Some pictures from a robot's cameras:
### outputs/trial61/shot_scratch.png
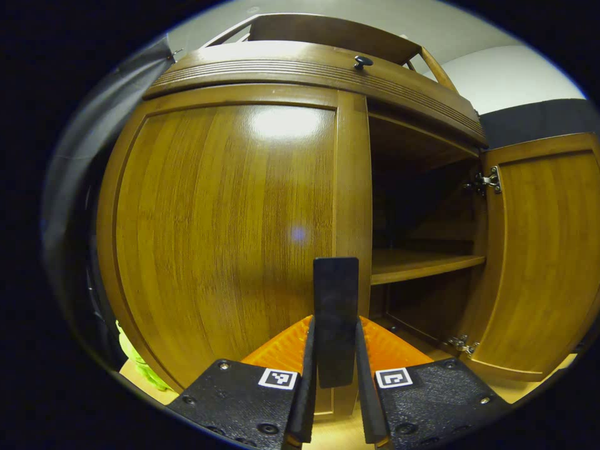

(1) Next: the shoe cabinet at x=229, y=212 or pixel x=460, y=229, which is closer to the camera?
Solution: the shoe cabinet at x=229, y=212
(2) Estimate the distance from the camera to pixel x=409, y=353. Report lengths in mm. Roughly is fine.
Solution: 70 millimetres
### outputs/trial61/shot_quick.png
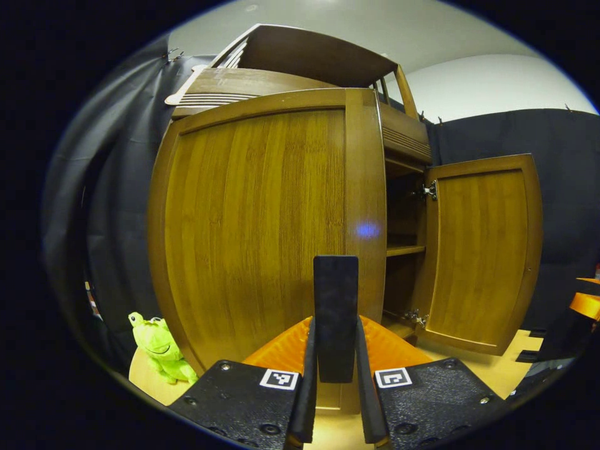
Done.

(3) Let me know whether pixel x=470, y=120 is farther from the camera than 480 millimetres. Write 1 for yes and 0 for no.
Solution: 1
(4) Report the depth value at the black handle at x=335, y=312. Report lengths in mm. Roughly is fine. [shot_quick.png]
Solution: 120 millimetres
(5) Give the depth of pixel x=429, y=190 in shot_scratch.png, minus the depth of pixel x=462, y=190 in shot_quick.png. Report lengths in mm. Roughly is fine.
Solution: 70 millimetres
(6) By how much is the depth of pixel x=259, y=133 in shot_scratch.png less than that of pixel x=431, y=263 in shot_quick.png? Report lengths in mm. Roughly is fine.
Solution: 220 millimetres
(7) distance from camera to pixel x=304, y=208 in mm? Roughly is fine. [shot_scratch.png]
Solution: 160 millimetres
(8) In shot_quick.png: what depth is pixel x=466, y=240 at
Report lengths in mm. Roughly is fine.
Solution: 303 millimetres
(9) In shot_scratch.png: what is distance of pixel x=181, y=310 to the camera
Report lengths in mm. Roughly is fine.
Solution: 141 millimetres
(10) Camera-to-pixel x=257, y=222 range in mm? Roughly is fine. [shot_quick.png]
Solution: 160 millimetres
